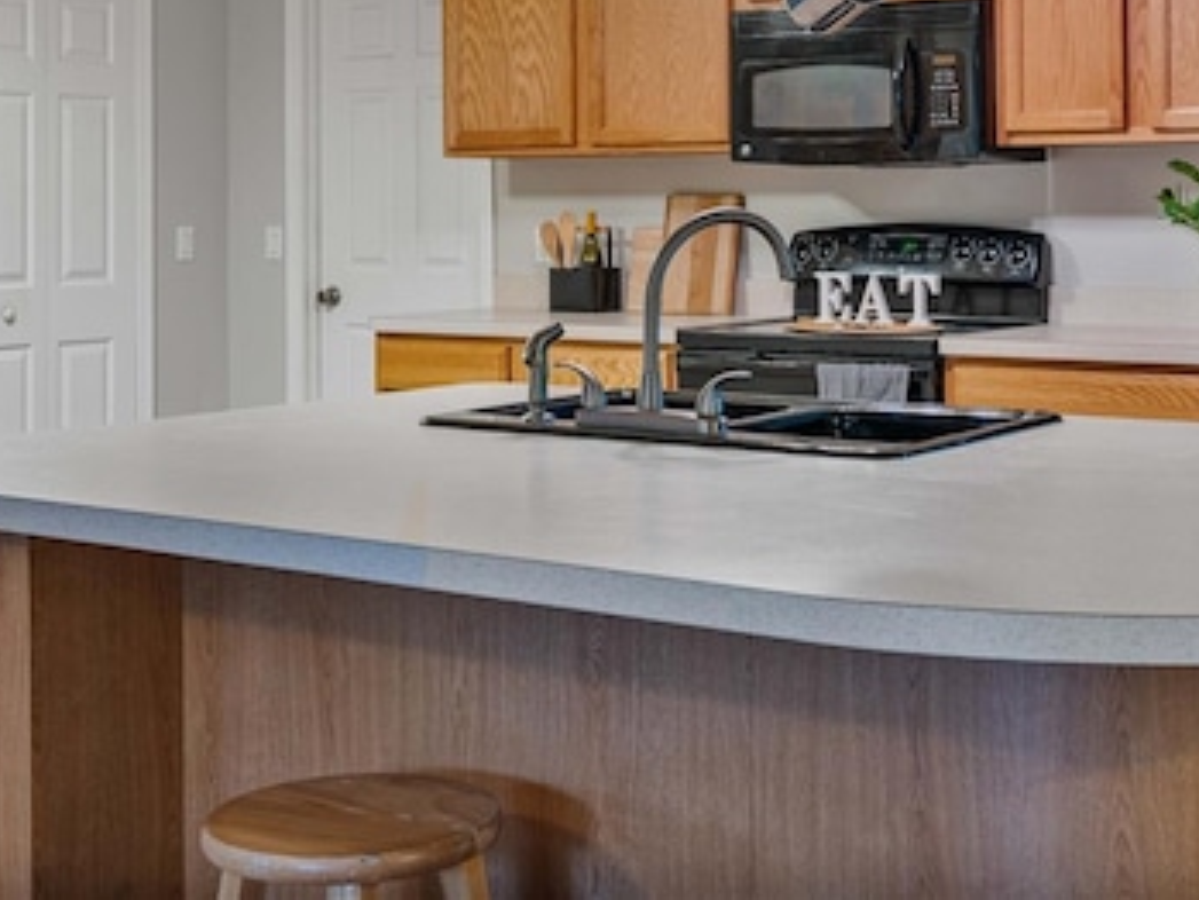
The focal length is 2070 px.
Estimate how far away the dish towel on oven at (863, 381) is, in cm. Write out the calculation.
Opposite edges: (816, 383), (910, 384)
True span: about 14.8 cm
Apparent span = sqrt((910 - 816)^2 + (384 - 383)^2) = 94 px
Depth = focal length * true span / apparent span = 2070 * 14.8 / 94 = 325.9 cm
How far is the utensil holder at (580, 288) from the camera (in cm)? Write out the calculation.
Opposite edges: (547, 288), (622, 288)
True span: about 21.1 cm
Apparent span = 622 - 547 = 75 px
Depth = focal length * true span / apparent span = 2070 * 21.1 / 75 = 582.4 cm
